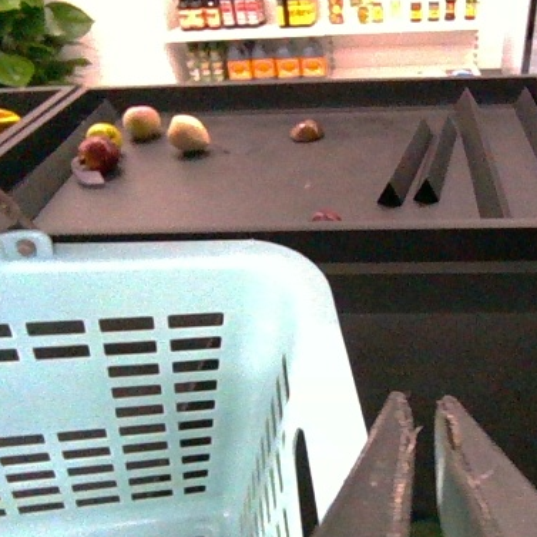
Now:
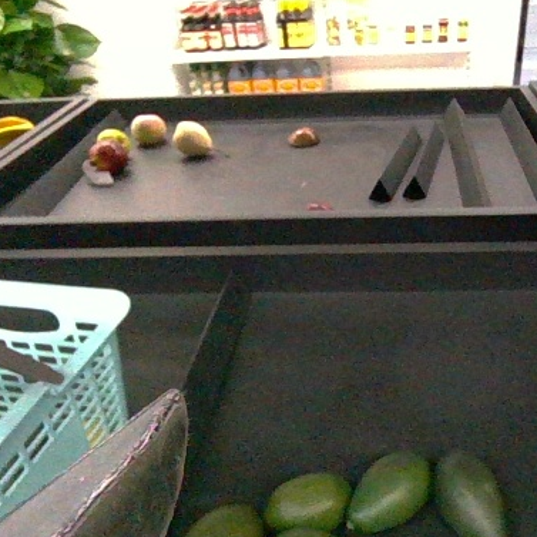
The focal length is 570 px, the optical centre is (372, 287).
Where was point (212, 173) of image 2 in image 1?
[210, 171]
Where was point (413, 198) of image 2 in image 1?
[425, 203]
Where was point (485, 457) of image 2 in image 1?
hidden
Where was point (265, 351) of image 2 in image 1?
hidden
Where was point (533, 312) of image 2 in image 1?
out of view
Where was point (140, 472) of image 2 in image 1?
on the gripper
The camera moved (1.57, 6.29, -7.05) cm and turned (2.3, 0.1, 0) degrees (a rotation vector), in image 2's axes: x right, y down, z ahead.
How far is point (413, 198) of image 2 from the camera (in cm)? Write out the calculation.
In image 1: (425, 203)
Lens distortion: small
Corrected for the turn = (425, 203) rotated by (-2.3, -0.1, 0) degrees = (424, 226)
Disparity in y = 226 − 198 = 28 px
Pixels from centre = 226 − 287 = -61 px
Depth = (focal length × move down − pixels from centre × move ahead) / disparity = (570 × 6.29 − (-61) × (-7.05)) / 28 = (3585.3 − 430.05) / 28 = 3155.25 / 28 = 112.7 cm
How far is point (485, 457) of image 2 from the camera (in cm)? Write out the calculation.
In image 1: hidden, so can't triangulate
Depth by eye ≈ 58.8 cm
